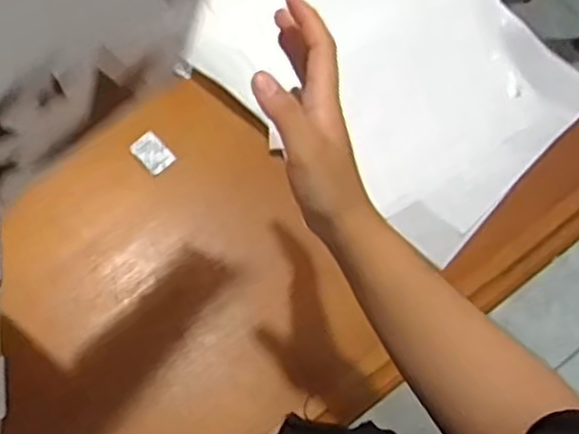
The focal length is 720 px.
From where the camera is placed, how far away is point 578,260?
150.2cm

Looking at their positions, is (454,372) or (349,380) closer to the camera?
(454,372)

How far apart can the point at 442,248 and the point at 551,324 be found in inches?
33.25

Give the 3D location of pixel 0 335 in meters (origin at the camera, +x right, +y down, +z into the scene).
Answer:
(-0.263, 0.107, 0.617)

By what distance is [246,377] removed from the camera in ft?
2.098

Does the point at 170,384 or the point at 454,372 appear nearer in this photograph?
the point at 454,372

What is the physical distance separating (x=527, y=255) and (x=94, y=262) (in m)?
0.410

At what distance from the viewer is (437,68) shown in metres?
0.782

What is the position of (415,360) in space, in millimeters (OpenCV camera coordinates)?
(79, 92, 467)

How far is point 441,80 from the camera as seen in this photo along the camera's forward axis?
2.559 ft

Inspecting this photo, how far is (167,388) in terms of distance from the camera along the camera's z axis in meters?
0.634

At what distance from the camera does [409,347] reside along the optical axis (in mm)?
467

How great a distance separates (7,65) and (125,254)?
0.362 metres

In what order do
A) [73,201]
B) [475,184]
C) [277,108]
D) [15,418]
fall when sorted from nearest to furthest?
[277,108], [15,418], [73,201], [475,184]

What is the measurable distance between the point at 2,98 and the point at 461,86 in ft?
1.821

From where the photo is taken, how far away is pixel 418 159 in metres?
0.749

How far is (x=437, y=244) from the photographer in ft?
2.312

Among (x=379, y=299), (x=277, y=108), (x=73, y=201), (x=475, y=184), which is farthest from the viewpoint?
(x=475, y=184)

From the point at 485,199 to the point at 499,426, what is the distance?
0.325 m

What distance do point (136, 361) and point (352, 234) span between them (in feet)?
0.911

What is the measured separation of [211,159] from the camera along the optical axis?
0.703 metres

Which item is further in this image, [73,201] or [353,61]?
[353,61]

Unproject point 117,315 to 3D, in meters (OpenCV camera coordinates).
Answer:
(-0.159, 0.091, 0.645)
